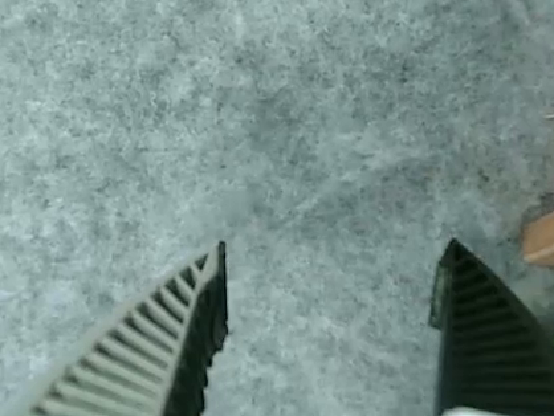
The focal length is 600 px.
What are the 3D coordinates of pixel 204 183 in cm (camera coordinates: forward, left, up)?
(14.1, 1.7, 0.6)

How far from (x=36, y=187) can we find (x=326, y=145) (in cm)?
6.8

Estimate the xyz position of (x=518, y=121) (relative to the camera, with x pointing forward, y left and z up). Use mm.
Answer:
(139, -56, 20)

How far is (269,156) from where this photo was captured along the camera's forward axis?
140 mm

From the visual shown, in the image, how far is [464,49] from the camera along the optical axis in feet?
0.451

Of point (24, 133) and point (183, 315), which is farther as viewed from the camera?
point (24, 133)

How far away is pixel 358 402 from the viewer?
148mm

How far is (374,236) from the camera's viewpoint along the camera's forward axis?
142 mm

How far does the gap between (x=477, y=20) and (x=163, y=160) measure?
8.0cm

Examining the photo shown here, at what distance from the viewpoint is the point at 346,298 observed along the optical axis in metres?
0.144

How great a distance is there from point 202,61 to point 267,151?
0.026 metres

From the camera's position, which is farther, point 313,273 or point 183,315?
point 313,273

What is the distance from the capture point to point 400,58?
5.41 inches

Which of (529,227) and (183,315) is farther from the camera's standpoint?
(529,227)

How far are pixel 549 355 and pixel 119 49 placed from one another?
10.7 cm

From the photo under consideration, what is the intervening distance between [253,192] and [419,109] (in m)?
0.043

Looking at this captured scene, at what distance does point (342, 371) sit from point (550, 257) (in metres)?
0.054

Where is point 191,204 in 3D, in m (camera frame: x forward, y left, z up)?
(0.141, 0.020, 0.001)

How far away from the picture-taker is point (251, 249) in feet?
0.468

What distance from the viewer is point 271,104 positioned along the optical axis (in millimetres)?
138

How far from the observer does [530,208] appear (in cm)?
14.1
